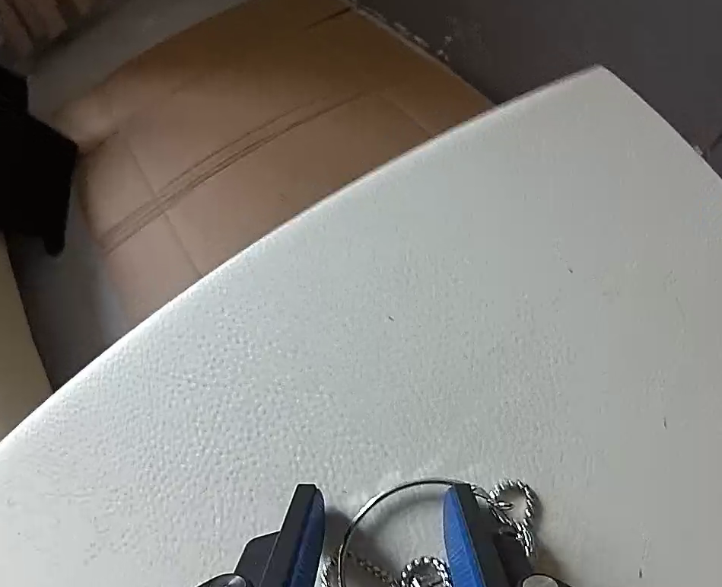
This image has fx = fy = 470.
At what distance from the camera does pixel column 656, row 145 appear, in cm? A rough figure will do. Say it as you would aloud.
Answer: sixteen centimetres
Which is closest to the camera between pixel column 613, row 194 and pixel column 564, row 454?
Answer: pixel column 564, row 454
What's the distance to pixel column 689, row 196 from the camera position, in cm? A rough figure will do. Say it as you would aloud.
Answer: fifteen centimetres
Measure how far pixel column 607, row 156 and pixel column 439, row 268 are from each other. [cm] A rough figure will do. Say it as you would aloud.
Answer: eight centimetres
